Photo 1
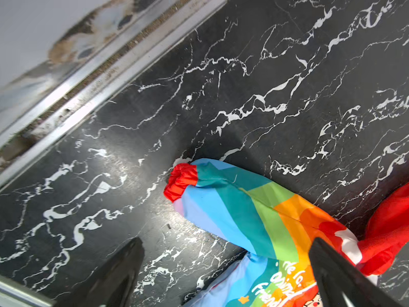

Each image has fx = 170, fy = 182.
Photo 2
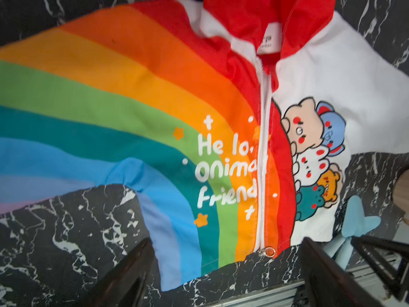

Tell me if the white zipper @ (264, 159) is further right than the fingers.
yep
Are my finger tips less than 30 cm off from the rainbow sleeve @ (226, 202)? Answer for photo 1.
yep
